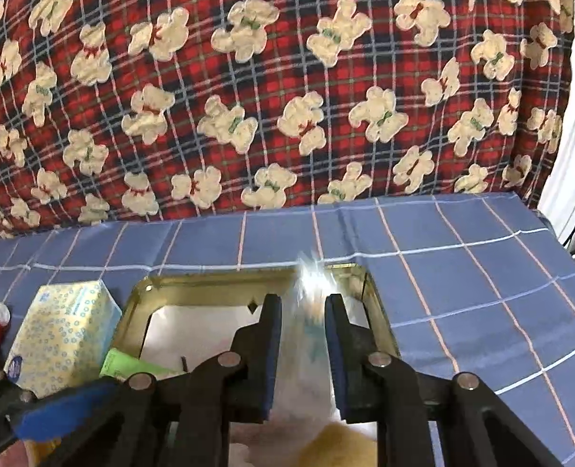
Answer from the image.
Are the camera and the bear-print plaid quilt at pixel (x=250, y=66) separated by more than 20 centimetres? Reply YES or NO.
YES
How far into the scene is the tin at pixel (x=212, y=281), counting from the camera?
23.9 centimetres
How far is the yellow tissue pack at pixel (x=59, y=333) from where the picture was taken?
17.2 centimetres
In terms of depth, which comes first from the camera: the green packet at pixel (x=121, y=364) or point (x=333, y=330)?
point (x=333, y=330)
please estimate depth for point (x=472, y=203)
37.9 centimetres
